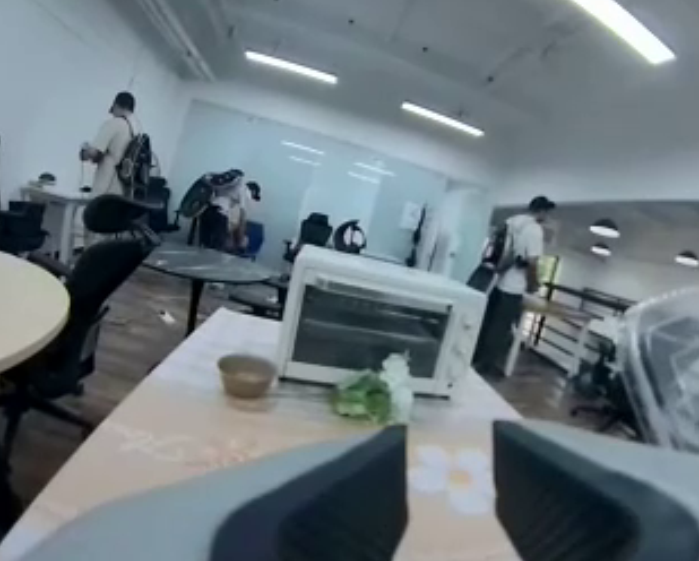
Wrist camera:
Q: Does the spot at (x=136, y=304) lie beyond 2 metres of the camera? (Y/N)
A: Y.
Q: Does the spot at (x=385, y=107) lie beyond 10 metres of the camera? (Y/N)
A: N.
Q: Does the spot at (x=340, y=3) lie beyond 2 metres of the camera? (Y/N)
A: Y.
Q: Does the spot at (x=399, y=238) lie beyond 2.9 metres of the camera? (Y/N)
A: Y.
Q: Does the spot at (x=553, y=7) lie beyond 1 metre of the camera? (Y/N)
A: Y.
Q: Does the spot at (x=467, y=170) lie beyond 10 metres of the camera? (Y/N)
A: N.
